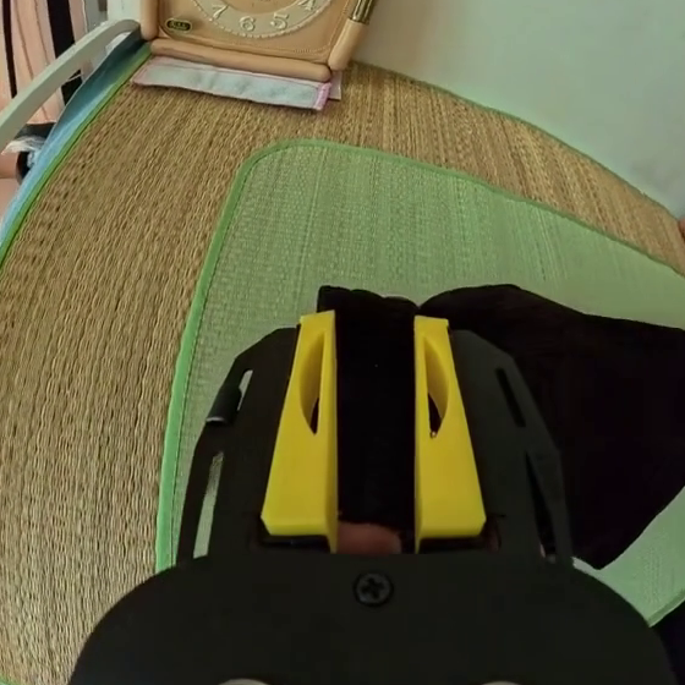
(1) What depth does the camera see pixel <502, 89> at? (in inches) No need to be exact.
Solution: The camera is 25 inches from pixel <502, 89>.
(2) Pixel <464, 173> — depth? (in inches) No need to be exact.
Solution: Somewhere near 21 inches.
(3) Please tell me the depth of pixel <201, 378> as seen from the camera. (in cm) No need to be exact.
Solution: Around 34 centimeters.
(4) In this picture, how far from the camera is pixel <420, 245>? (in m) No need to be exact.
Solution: Pixel <420, 245> sits about 0.46 meters away.
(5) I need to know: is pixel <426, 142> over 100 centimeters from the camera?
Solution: No
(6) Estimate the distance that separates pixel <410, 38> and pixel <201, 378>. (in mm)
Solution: Somewhere around 761 millimeters.
